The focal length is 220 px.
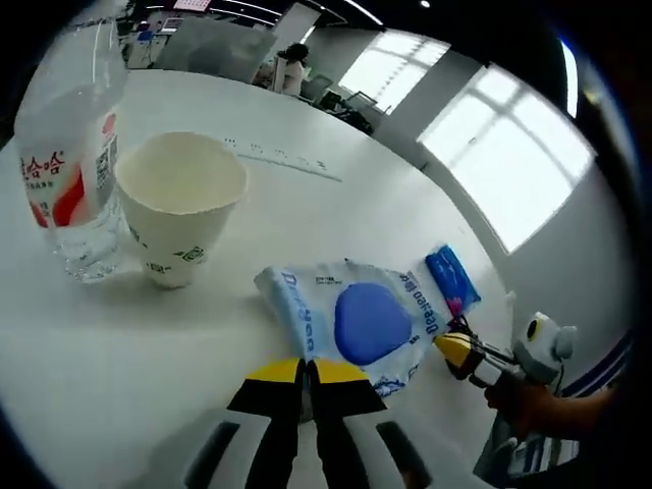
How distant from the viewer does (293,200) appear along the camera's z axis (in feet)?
0.794

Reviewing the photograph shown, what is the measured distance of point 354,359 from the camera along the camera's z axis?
0.148 meters

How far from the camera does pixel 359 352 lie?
0.496 ft

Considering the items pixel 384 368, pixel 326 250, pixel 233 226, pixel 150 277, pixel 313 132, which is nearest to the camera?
pixel 150 277

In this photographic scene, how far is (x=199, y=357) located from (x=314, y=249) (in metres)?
0.143

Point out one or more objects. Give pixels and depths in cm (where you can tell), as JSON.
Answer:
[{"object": "water bottle", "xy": [66, 153]}, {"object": "wipes pack", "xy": [351, 321], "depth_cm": 15.5}, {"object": "paper cup", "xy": [180, 219], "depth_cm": 8.0}, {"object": "white table", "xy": [336, 204], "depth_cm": 28.0}]

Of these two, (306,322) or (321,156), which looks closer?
(306,322)

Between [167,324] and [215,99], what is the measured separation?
1.466ft

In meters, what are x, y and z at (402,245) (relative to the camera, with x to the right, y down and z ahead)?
(0.127, -0.016, 0.306)

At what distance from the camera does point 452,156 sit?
73.10 inches

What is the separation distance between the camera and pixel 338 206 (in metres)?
0.279

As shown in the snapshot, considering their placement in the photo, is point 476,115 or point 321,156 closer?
point 321,156

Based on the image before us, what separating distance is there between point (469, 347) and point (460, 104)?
2.791m

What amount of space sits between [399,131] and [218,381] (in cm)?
296.6

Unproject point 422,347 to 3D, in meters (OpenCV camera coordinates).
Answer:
(0.103, 0.092, 0.182)

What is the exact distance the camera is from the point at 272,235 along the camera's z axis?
0.198 meters

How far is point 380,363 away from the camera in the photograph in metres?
0.155

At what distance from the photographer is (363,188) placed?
349 millimetres
